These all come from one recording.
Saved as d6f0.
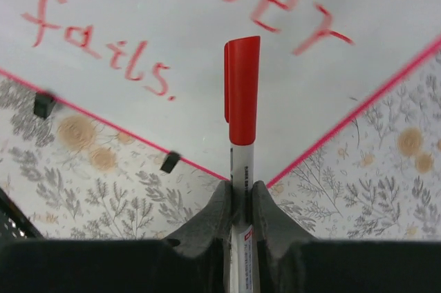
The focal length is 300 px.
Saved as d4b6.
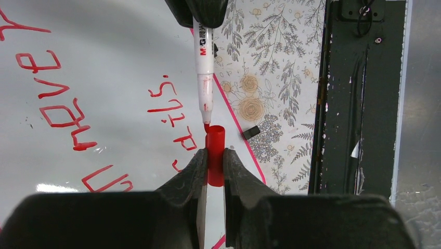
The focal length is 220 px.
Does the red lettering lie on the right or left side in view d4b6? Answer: left
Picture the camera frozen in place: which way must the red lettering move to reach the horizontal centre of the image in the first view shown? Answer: left
